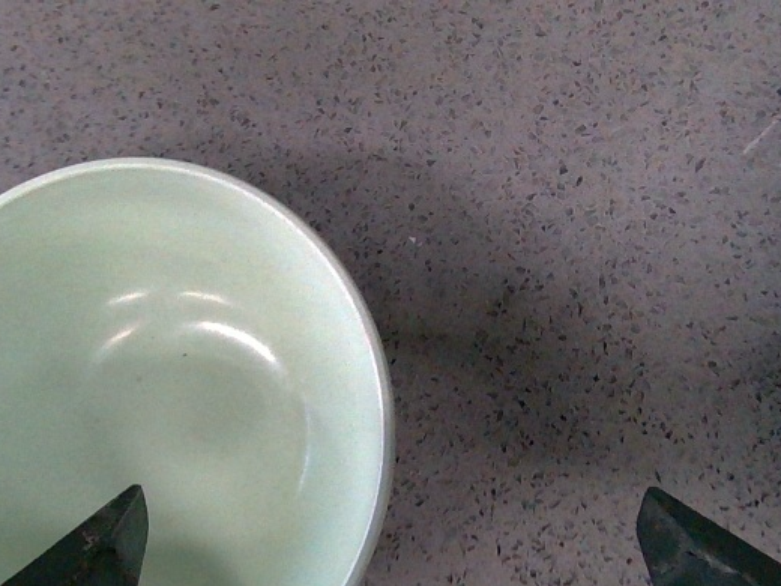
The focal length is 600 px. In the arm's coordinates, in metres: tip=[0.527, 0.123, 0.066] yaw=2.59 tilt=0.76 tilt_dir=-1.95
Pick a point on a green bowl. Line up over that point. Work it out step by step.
Green bowl: pixel (117, 419)
Spot straight below the gripper: (384, 502)
Gap right in the image ≈ -0.087 m
Gap up in the image ≈ 0.024 m
Image right, in the arm's axes = (cos(yaw), sin(yaw)) = (cos(2.59), sin(2.59)) = (-0.852, 0.524)
Image up, in the arm's axes = (-sin(yaw), cos(yaw)) = (-0.524, -0.852)
Move = gap right × image right + gap up × image up = -0.087 × (-0.852, 0.524) + 0.024 × (-0.524, -0.852) = (0.062, -0.066) m
Target = tip + move = (0.527, 0.123) + (0.062, -0.066) = (0.589, 0.057) m
Length of the move = √(0.062² + (-0.066)²) = 0.091 m
Lined up already (within 0.02 m)? 0.091 ≥ 0.02, so no
